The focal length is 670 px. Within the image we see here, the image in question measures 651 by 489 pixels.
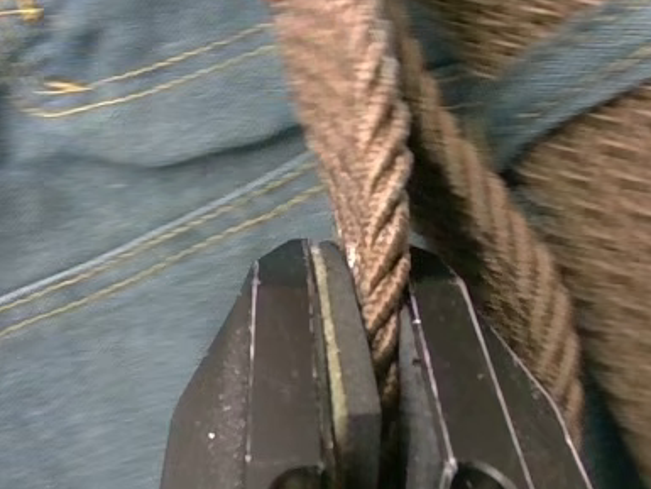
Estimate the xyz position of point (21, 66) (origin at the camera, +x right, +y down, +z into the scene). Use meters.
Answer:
(-0.075, -0.044, 0.161)

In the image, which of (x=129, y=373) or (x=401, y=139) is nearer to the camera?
(x=401, y=139)

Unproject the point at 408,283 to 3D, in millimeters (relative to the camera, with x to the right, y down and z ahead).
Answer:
(9, 4, 72)

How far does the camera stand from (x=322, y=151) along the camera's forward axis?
0.08 m

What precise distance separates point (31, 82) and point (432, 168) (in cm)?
11.9

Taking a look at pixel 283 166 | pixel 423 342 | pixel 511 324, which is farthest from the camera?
pixel 283 166

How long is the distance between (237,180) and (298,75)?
0.07m

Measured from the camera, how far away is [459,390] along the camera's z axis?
62 mm

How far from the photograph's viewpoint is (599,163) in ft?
0.37

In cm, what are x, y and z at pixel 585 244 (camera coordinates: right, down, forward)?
(4.5, 0.0, 11.6)

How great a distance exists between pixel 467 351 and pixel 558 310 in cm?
2.6

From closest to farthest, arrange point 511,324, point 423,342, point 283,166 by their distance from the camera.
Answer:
point 423,342, point 511,324, point 283,166

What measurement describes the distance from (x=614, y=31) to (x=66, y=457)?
0.483ft

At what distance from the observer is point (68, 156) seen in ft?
0.53

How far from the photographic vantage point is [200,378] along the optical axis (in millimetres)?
65

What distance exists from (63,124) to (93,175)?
0.55 inches

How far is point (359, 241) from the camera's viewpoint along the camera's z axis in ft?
0.24

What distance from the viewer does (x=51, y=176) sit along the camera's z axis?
0.530 ft

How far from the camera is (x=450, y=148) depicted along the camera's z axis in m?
0.08

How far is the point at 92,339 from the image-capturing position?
16.0 centimetres

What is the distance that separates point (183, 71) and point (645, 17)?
0.10 meters

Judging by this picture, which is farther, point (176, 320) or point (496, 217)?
point (176, 320)

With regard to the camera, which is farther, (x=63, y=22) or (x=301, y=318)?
(x=63, y=22)
